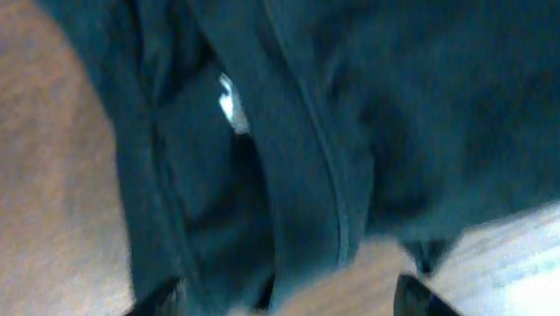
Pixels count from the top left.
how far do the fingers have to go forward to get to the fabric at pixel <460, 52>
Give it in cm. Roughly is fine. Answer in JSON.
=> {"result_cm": 7}
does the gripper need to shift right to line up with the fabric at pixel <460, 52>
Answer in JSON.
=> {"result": true}
